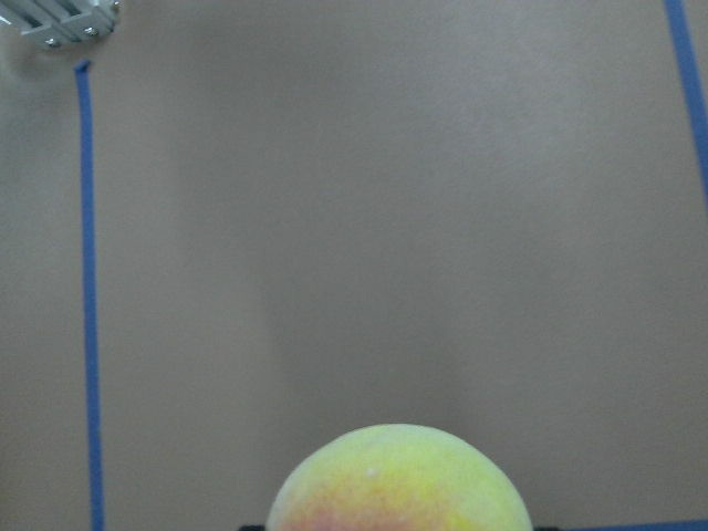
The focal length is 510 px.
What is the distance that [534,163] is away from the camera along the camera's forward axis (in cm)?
30.7

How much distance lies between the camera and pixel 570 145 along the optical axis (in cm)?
30.4

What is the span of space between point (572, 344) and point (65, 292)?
336 millimetres

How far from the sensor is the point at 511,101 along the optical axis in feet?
1.03

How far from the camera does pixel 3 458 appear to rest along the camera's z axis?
352 mm

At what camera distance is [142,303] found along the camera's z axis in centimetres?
34.7

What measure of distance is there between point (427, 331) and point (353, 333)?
0.04m

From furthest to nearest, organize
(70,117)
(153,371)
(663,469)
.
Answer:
(70,117), (153,371), (663,469)

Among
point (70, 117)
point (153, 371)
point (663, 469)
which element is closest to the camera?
point (663, 469)

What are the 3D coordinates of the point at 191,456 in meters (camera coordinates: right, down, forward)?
(-0.103, 0.123, 0.325)

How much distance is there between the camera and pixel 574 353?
28.9cm

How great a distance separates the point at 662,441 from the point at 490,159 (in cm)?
18.4

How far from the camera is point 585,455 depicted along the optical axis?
28.1 centimetres

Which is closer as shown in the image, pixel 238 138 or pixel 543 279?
pixel 543 279

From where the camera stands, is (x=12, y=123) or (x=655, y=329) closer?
(x=655, y=329)

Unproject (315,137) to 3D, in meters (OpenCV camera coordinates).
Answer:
(-0.025, -0.083, 0.337)

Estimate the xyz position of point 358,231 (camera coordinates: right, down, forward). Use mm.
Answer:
(3, -20, 323)

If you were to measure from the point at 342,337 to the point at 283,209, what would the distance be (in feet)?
0.30

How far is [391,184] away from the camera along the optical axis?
322mm

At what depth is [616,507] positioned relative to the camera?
0.900ft

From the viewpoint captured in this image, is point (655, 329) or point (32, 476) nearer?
point (655, 329)

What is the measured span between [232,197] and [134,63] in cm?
13.3

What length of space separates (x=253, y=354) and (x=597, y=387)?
204mm
